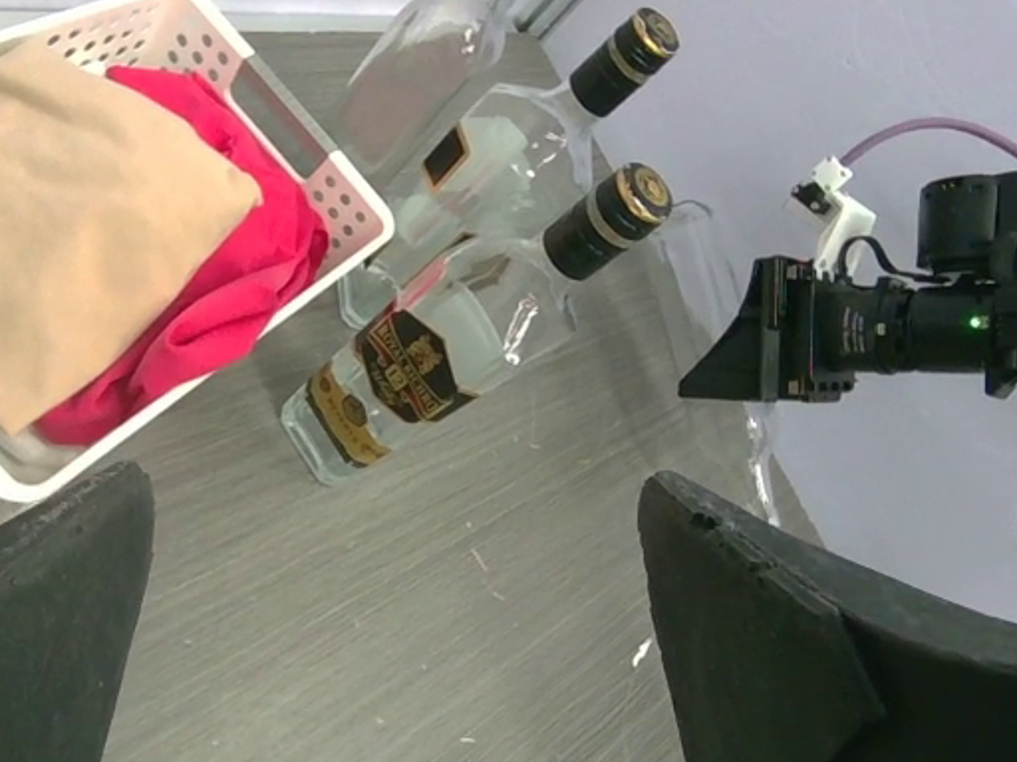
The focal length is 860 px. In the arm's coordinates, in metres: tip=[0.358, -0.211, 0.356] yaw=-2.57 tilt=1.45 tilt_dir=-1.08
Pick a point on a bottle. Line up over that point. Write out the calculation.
Bottle: at (473, 324)
Going straight down, the gripper lands at: (31, 745)
Error right in the image ≈ 0.125 m
Error up in the image ≈ 0.168 m
Image right, in the arm's axes = (cos(yaw), sin(yaw)) = (cos(-2.57), sin(-2.57)) = (-0.841, -0.541)
Image up, in the arm's axes = (-sin(yaw), cos(yaw)) = (0.541, -0.841)
Move = error right · image right + error up · image up = 0.125 · (-0.841, -0.541) + 0.168 · (0.541, -0.841) = (-0.014, -0.209) m
Goal = tip + move = (0.358, -0.211) + (-0.014, -0.209) = (0.344, -0.420) m
Length of the move = √((-0.014)² + (-0.209)²) = 0.209 m
Lined up to begin with (within 0.02 m)? 0.209 ≥ 0.02, so no
